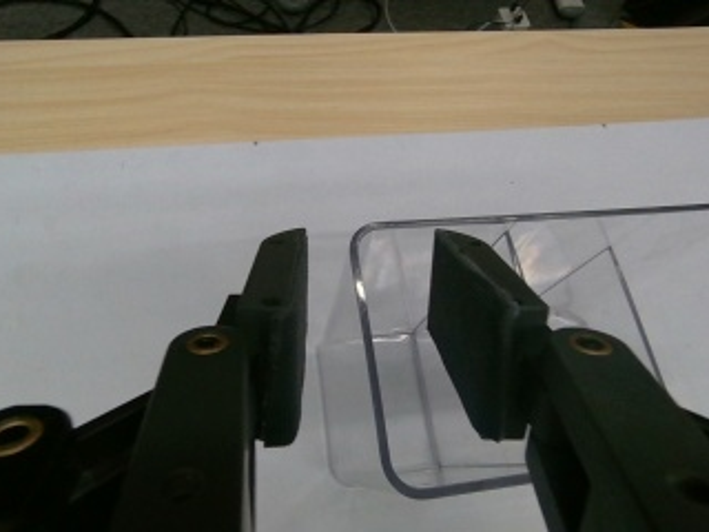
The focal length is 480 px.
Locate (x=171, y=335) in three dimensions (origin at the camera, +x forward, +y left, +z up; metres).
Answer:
(0.199, 0.077, -0.029)

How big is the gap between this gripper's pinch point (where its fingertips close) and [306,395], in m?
0.101

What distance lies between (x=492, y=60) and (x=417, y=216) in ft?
0.472

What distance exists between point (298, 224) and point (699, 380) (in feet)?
0.652

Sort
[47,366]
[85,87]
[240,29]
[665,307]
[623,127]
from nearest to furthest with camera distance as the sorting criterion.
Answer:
[47,366], [665,307], [85,87], [623,127], [240,29]

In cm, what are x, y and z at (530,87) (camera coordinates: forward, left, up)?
(31.0, -11.2, 11.4)

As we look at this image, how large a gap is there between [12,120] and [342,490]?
9.82 inches

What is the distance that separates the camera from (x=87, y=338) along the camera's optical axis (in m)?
0.193

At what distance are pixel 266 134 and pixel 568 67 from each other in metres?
0.208

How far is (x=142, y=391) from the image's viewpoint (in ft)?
0.617

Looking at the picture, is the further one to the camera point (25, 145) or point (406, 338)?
point (25, 145)

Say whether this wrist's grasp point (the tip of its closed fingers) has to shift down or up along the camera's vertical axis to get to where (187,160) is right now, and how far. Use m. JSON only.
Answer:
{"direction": "up", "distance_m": 0.059}

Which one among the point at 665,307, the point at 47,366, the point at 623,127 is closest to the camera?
the point at 47,366

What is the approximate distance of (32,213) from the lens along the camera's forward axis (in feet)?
0.690

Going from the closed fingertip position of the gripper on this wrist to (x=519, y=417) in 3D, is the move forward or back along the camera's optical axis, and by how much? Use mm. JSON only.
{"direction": "back", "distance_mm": 34}

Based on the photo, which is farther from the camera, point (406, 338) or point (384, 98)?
point (384, 98)

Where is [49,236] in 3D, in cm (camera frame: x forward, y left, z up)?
(20.8, 13.6, 1.3)

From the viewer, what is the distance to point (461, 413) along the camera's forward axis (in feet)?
0.673

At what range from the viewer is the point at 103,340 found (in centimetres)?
19.3

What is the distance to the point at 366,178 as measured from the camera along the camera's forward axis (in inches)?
9.58

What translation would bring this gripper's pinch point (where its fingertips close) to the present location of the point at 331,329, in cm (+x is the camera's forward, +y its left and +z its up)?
(9.8, 1.6, -2.1)

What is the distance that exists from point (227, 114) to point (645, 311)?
0.784 ft

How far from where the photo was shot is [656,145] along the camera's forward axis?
27.9 cm

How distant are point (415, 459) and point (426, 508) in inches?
0.71

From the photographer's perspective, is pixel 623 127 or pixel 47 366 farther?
pixel 623 127

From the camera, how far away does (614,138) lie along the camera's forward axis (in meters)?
0.276

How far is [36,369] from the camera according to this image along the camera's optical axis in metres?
0.185
